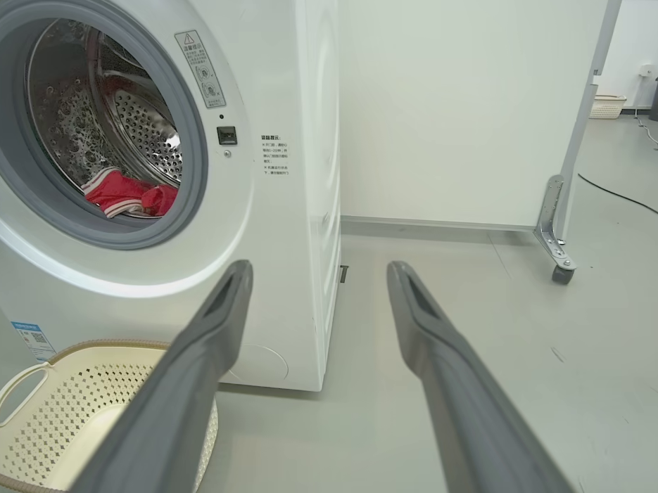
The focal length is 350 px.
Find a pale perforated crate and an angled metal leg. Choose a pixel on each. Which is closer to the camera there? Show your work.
Pale perforated crate: pixel (32, 451), depth ≈ 47.9 cm
Angled metal leg: pixel (564, 270), depth ≈ 83.4 cm
Comparison: 47.9 < 83.4
Closer: pale perforated crate
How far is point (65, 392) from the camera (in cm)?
54.4
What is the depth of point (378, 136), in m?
0.89
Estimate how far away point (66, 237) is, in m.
0.52
